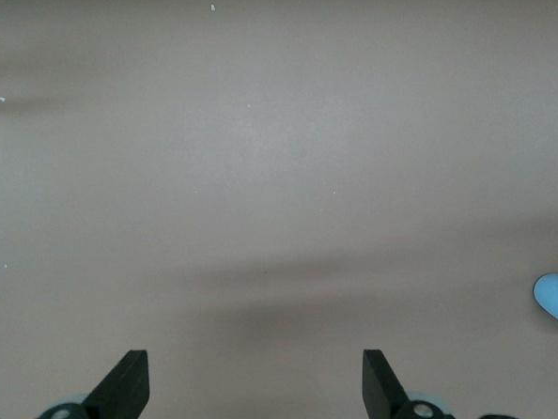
Q: Estimate depth: point x=146, y=411. Say it as you would aloud.
A: twenty-two inches
Q: So how far away from us is point x=145, y=382 in this picture? Say it as you would aloud.
A: six inches
Q: how far away is point x=454, y=34 from point x=146, y=411
Say it as you would aloud.
A: twenty-eight inches
Q: How far apart are point x=38, y=254 and point x=25, y=346 in real space, point to point? Say it as you would aloud.
A: six inches
Q: I want to know how far point x=427, y=317 is from the camera. Say it as you would aloud.
A: twenty-one inches
